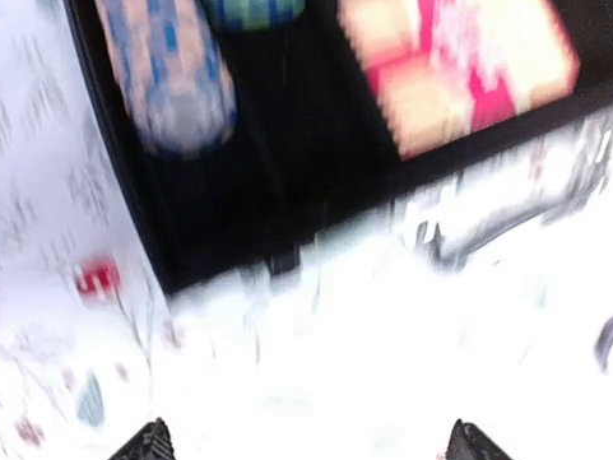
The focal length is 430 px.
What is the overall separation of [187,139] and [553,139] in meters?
0.167

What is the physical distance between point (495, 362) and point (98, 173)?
20.4 centimetres

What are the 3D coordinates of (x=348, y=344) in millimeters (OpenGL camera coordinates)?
(18, -50, -186)

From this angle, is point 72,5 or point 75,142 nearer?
point 72,5

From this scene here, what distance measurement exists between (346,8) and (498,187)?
0.103 m

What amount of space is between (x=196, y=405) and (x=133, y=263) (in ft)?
0.235

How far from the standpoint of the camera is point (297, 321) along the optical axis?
7.29 inches

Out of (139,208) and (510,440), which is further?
(510,440)

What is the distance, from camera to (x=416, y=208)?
0.183 m

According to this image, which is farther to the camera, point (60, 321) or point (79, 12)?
point (60, 321)

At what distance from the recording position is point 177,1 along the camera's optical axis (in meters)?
0.137

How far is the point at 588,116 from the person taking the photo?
0.156 metres

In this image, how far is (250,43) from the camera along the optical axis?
15.5 cm

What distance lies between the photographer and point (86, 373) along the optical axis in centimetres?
18.4

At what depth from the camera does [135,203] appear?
0.148m

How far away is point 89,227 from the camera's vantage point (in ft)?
0.591

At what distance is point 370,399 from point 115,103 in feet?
0.542

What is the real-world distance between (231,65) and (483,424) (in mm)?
202

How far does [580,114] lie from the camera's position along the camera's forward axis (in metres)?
0.156

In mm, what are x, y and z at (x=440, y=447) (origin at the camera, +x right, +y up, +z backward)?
(66, -108, -191)

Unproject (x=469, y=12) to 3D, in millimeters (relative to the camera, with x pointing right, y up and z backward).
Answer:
(66, 88, -153)
